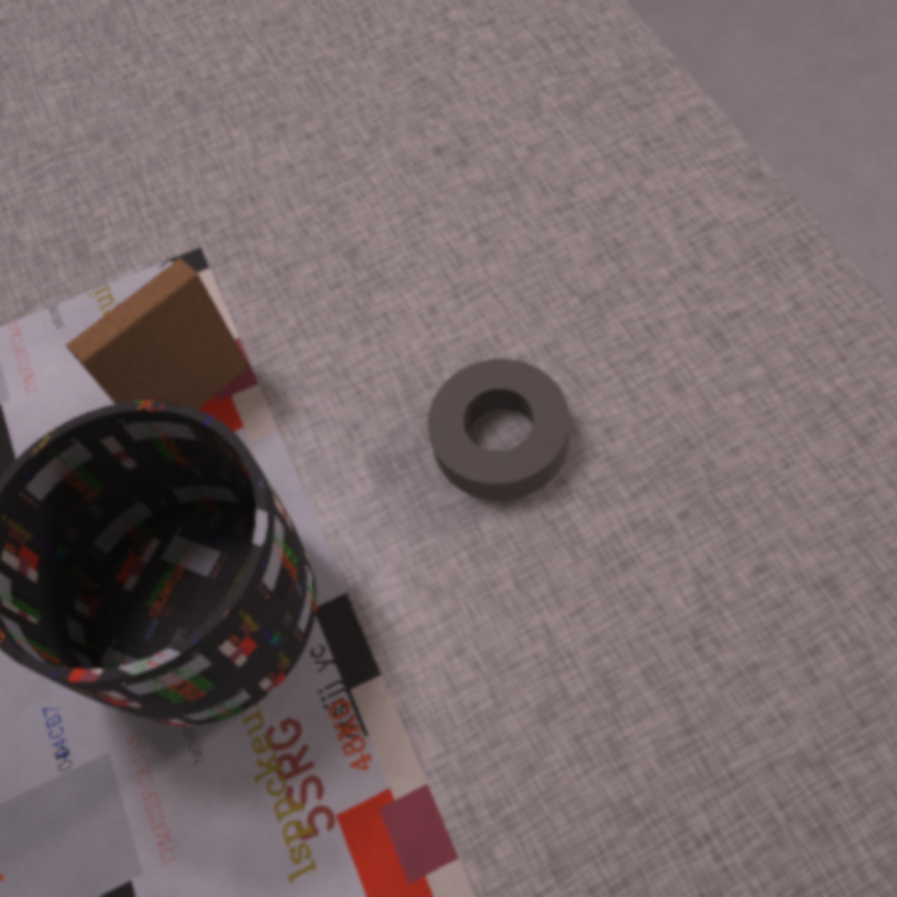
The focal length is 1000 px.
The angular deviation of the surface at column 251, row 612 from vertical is 0°.
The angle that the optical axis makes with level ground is 62°.
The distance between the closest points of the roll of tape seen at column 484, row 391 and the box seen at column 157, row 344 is 0.099 m.
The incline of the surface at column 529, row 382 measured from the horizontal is 0°.
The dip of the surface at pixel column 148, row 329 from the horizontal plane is 90°.
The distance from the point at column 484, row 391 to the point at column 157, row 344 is 0.144 m.
